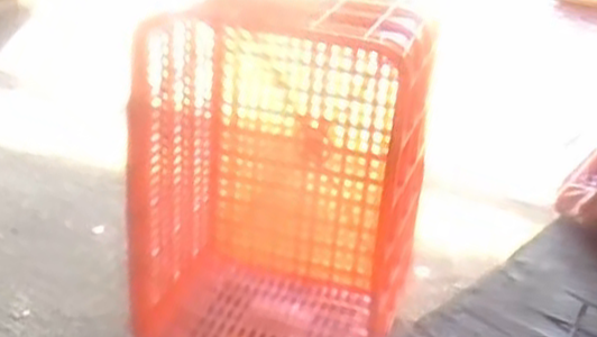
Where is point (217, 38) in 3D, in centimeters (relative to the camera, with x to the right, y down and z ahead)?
(-11.2, -17.8, 119.3)

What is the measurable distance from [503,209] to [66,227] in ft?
2.618

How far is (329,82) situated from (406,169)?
0.182 metres

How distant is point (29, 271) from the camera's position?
137.1cm

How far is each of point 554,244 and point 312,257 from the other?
441 mm

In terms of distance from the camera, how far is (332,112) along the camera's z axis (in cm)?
120.7

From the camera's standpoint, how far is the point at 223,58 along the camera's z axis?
1.214m

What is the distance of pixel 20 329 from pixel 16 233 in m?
0.268

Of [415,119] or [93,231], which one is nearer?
[415,119]

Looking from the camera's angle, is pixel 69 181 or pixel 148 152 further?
pixel 69 181

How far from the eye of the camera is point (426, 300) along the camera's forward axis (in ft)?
4.658

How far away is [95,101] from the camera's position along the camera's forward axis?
162.1 cm

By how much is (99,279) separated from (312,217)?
34.7 cm

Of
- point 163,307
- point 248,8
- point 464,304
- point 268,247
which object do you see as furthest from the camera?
point 268,247

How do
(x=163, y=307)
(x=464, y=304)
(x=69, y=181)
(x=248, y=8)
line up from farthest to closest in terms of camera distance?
(x=69, y=181) → (x=163, y=307) → (x=248, y=8) → (x=464, y=304)

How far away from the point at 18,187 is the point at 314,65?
0.689 metres

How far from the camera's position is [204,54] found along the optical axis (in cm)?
120.5

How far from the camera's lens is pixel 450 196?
5.464 feet

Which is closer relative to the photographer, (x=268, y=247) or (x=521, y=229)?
(x=268, y=247)

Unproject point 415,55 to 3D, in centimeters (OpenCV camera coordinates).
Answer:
(13.6, -13.1, 101.0)

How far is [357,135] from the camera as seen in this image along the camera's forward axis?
4.005 ft

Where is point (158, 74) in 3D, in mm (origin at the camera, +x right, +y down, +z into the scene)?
(-179, -120, 1112)

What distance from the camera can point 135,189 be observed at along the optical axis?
3.735 feet
